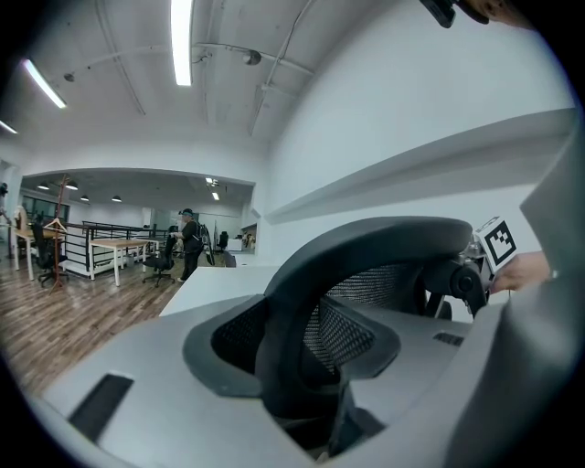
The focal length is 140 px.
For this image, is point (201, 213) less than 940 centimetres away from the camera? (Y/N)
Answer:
Y.
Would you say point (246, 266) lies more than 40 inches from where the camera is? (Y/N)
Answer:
Y.
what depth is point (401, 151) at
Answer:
Roughly 41.9 centimetres.
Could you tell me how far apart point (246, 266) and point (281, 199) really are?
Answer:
Roughly 89.9 centimetres.
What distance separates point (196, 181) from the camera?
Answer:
Roughly 444.6 centimetres.
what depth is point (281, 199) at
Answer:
Roughly 162.0 centimetres.
